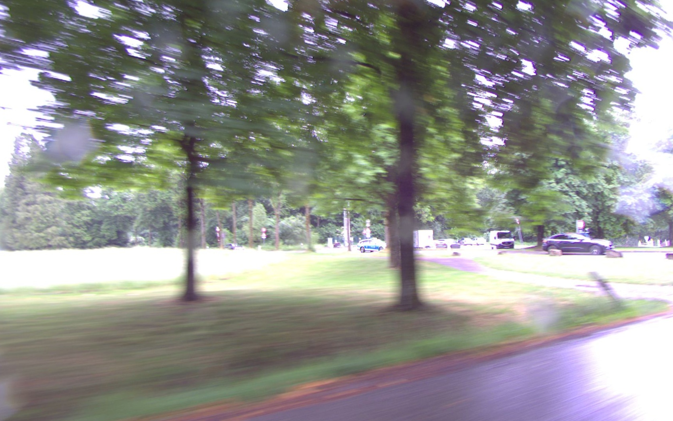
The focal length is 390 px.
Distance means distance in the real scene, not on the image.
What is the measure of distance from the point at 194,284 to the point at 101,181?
4390 mm

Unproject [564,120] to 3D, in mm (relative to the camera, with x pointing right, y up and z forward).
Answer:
(4607, 1751, 7799)

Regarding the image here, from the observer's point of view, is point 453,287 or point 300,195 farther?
point 300,195

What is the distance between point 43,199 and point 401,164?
9565 cm

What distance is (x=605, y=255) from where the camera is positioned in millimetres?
22095

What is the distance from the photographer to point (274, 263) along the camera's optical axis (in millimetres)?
26036

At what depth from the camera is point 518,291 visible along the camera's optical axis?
1107 centimetres

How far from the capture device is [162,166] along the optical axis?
14.6 meters

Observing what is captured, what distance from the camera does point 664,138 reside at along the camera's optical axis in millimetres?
40709

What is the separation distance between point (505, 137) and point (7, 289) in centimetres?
1666

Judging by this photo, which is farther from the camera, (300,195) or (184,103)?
(300,195)

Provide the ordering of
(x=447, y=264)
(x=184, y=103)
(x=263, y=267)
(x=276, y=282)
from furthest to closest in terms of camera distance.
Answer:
(x=263, y=267) → (x=447, y=264) → (x=276, y=282) → (x=184, y=103)

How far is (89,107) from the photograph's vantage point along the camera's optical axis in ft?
30.7

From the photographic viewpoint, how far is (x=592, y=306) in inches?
268

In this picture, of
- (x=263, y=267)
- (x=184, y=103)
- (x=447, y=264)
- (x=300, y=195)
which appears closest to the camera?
(x=184, y=103)

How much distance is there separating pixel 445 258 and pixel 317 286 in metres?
15.9

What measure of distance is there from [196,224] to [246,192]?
667 cm

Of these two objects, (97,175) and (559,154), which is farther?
(97,175)

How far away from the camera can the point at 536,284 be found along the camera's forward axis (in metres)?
12.4

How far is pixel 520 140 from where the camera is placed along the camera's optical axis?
9262mm

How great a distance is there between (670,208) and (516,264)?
35.5 metres

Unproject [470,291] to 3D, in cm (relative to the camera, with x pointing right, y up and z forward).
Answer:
(390, -228, 1127)

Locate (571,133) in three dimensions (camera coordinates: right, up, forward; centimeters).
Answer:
(456, 143, 749)
